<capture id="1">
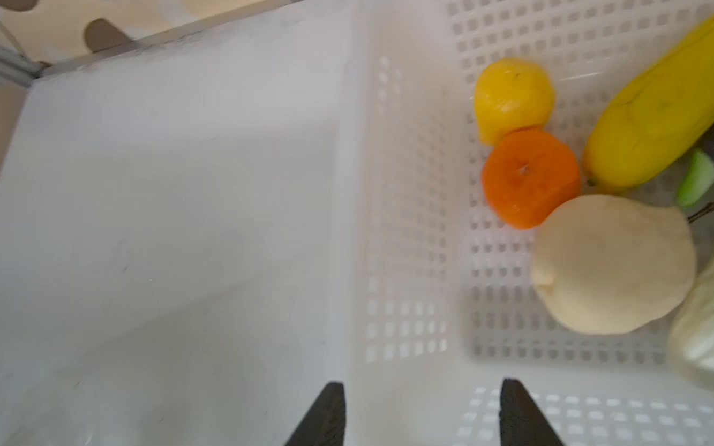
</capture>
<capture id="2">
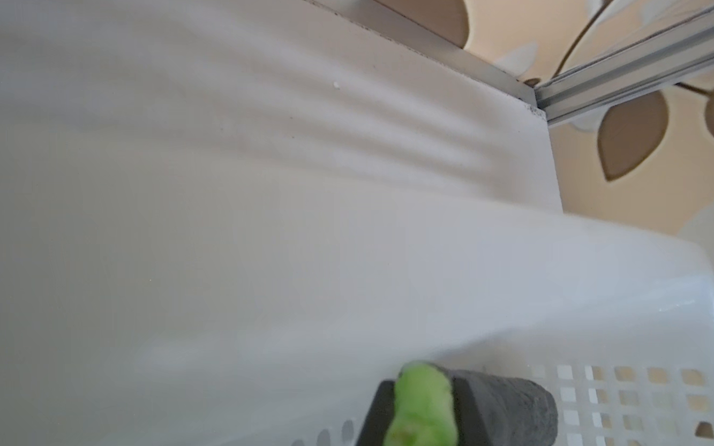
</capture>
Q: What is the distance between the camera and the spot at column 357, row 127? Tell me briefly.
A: Depth: 6.6 inches.
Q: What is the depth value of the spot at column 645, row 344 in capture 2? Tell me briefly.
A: Approximately 6.1 inches.
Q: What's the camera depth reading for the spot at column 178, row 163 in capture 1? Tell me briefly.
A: Maybe 17.1 inches.
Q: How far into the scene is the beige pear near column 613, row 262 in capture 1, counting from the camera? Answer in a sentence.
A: I'd say 6.1 inches.
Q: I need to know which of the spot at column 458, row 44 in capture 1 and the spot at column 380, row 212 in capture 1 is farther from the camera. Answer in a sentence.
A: The more distant is the spot at column 458, row 44 in capture 1.
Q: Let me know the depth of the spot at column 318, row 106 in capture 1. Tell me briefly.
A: Looks like 14.0 inches.
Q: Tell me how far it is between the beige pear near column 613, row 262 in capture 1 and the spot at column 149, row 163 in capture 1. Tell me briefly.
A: Somewhere around 18.7 inches.
